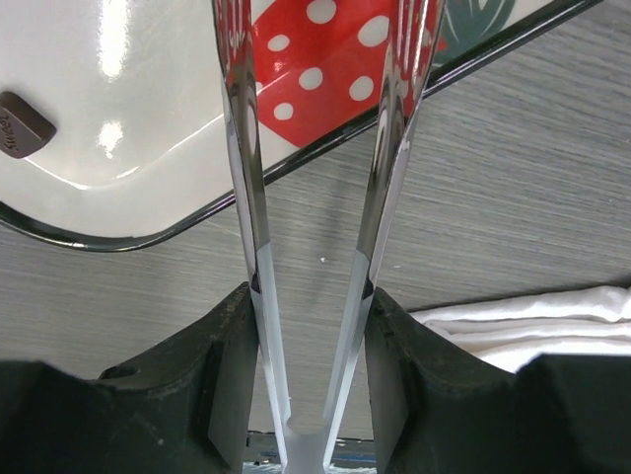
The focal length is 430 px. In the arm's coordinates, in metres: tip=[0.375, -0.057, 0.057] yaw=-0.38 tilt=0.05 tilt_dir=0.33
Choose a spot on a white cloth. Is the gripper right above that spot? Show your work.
White cloth: pixel (602, 320)
Where the gripper would land: (306, 208)
Error right in the image: about 0.160 m
Error up in the image: about -0.078 m
Image right, in the arm's axes = (cos(yaw), sin(yaw)) = (cos(-0.38), sin(-0.38)) = (0.929, -0.371)
Image up, in the arm's axes = (-sin(yaw), cos(yaw)) = (0.371, 0.929)
Move = error right * image right + error up * image up = 0.160 * (0.929, -0.371) + (-0.078) * (0.371, 0.929) = (0.120, -0.132) m
Goal = tip + move = (0.375, -0.057) + (0.120, -0.132) = (0.495, -0.189) m
Length of the move = sqrt(0.120^2 + (-0.132)^2) = 0.178 m
Lined up (within 0.02 m)? 0.178 >= 0.02, so no
